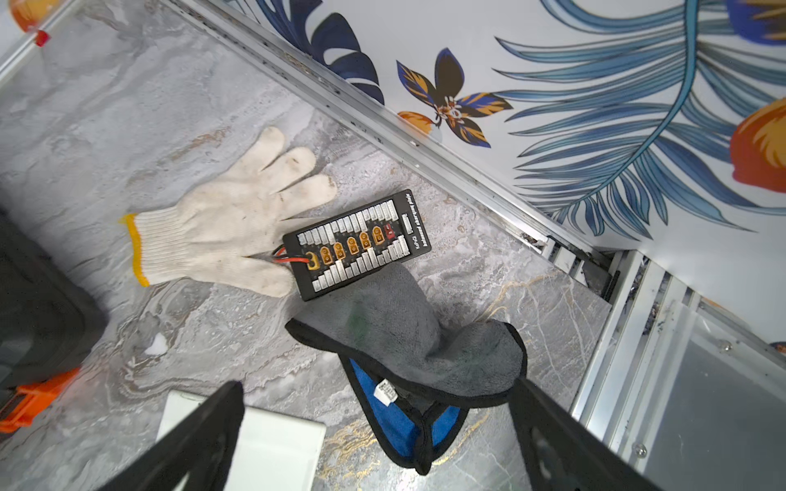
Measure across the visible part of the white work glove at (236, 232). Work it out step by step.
Physical size ≈ 14.1 cm
Edges: (205, 183), (276, 296)
Size in the image = sqrt((276 - 205)^2 + (296 - 183)^2) = 133 px
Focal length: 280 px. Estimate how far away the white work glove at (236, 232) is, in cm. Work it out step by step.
Depth = focal length * physical size / size in the image = 280 * 14.1 / 133 = 29.7 cm
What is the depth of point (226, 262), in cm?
29.2
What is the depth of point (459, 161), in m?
0.347
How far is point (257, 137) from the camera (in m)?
0.323
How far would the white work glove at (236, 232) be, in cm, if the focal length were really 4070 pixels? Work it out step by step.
Depth = focal length * physical size / size in the image = 4070 * 14.1 / 133 = 431.5 cm
